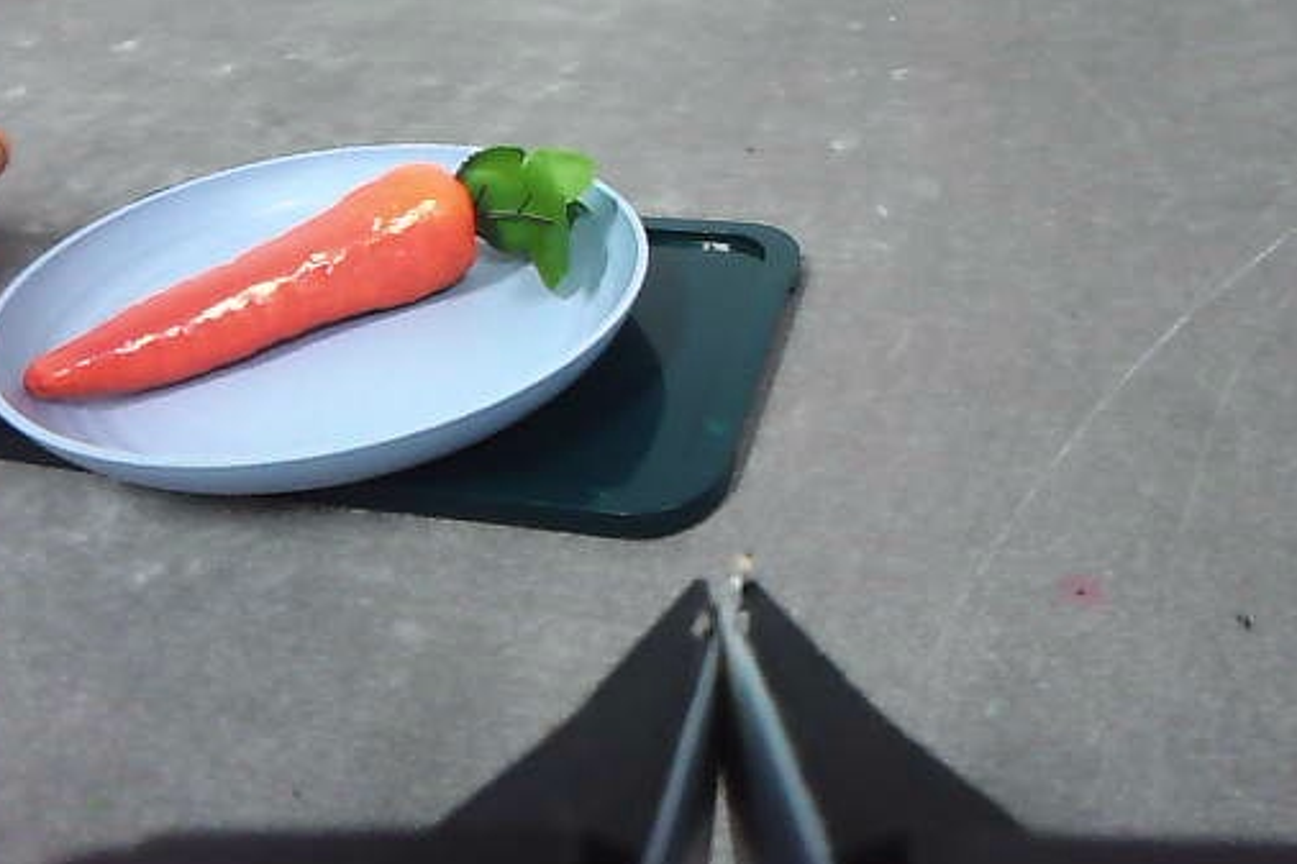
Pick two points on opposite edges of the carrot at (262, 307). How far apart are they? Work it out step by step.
Real span ≈ 12.8 cm
Opposite edges: (85, 396), (472, 202)
Span in the image = √((472 - 85)² + (396 - 202)²) = 433 px
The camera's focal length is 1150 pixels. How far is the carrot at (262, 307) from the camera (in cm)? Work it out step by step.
Distance = focal length · real span / span in the image = 1150 · 12.8 / 433 = 34.0 cm
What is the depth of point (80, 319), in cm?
37.1
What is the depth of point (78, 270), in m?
0.381
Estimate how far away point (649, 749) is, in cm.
9.0
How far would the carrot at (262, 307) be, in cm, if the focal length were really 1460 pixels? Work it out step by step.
Distance = focal length · real span / span in the image = 1460 · 12.8 / 433 = 43.2 cm
